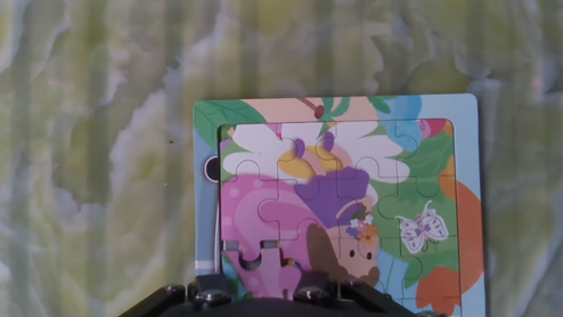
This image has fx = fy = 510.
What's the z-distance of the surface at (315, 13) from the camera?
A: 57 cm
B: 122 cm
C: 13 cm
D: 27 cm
D: 27 cm
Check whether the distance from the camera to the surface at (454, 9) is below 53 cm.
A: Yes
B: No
A: Yes
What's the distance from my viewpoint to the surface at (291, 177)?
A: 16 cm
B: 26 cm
B: 26 cm
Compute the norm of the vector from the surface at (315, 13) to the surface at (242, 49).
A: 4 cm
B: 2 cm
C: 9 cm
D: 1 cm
A: 4 cm
